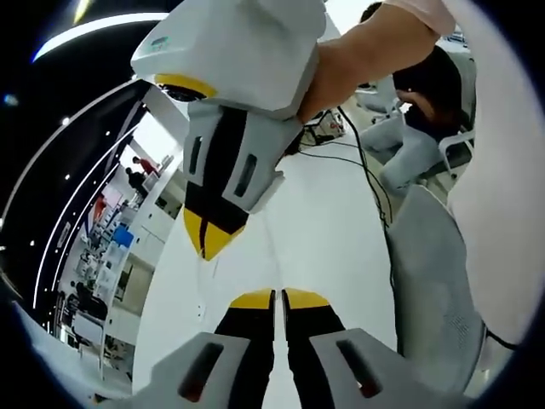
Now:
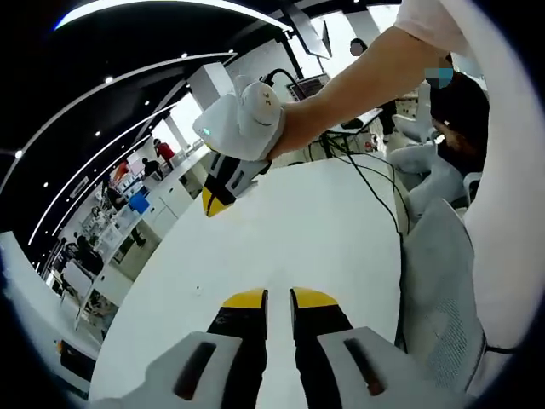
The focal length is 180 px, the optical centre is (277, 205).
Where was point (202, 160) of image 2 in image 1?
[174, 176]
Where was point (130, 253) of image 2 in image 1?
[129, 288]
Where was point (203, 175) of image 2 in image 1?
[179, 192]
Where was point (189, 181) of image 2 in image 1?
[166, 202]
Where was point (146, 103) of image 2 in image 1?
[107, 133]
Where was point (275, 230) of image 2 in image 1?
[257, 243]
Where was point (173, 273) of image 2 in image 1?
[173, 305]
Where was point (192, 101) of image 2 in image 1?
[151, 120]
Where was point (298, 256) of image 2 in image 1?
[285, 266]
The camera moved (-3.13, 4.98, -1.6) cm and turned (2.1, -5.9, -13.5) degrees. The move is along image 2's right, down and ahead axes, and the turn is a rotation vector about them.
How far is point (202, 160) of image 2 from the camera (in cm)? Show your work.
Same point in image 1: (174, 176)
Lens distortion: too large to triangulate
Estimated depth ≈ 308.2 cm
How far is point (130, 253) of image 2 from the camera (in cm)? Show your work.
Same point in image 1: (129, 288)
Lens distortion: too large to triangulate
Estimated depth ≈ 315.1 cm
